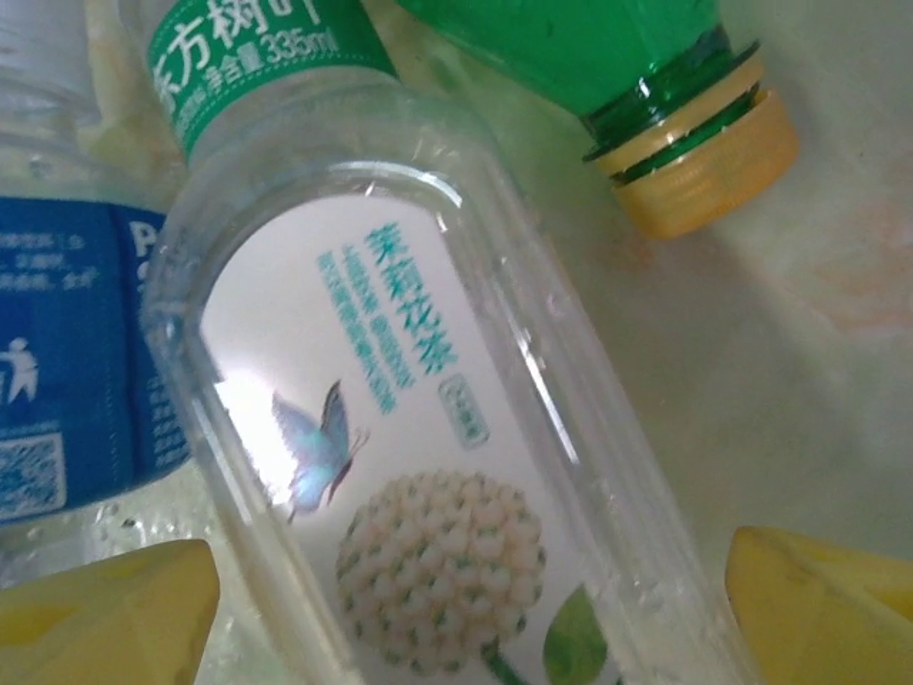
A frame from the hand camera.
Along the image's horizontal, which way should someone push the blue label at (x=90, y=431) to move it toward the green bottle at (x=692, y=139), right or left?
Answer: right
Sweeping your eyes across from the left edge, would the green bottle at (x=692, y=139) be seen after or before the midpoint?
Answer: after
If a divider were set up midway between the blue label at (x=90, y=431) and the yellow cap at (x=674, y=200), which compartment would the yellow cap at (x=674, y=200) end up in, from the camera's view: right or left?
Answer: right
A scanner reads this picture one horizontal line at a time, beginning with the top line. Which of the yellow cap at (x=674, y=200) or the blue label at (x=90, y=431) does it reach first?
Answer: the yellow cap
